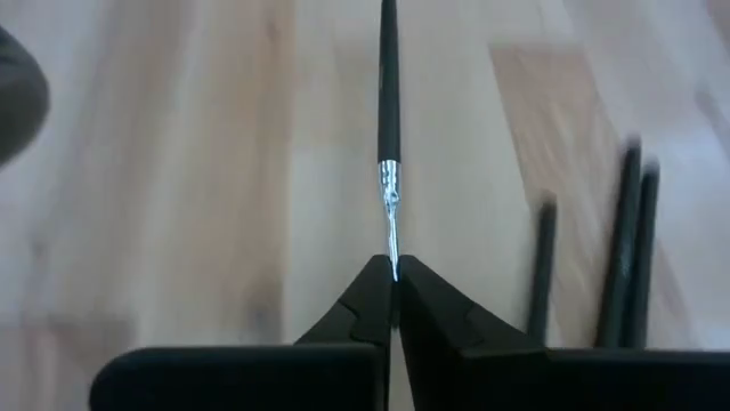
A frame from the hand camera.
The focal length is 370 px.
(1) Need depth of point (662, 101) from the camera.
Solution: about 16.2 cm
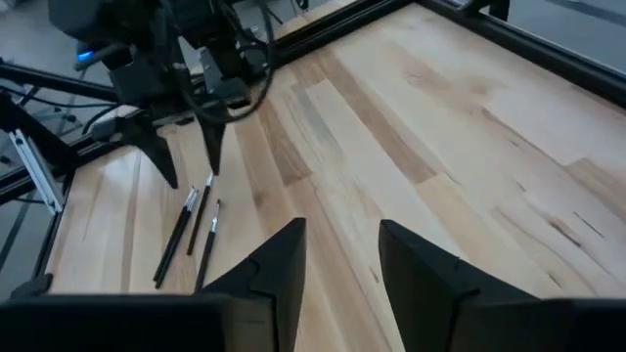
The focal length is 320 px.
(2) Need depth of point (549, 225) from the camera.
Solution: about 27.9 cm
